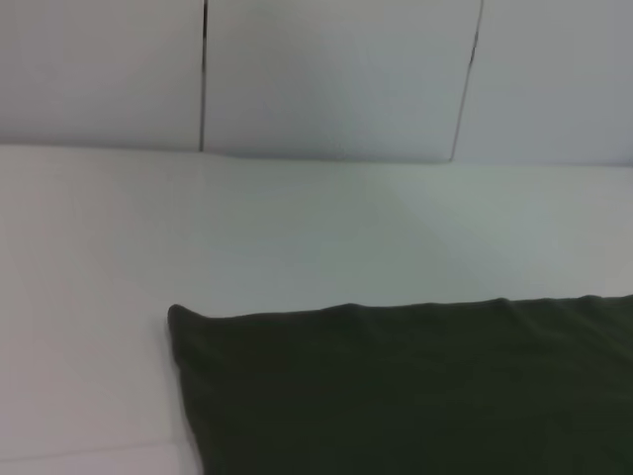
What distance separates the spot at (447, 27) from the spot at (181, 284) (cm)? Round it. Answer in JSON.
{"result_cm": 60}
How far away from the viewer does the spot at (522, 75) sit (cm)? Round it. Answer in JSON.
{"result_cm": 93}
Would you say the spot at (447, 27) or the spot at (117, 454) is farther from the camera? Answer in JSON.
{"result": "spot at (447, 27)"}
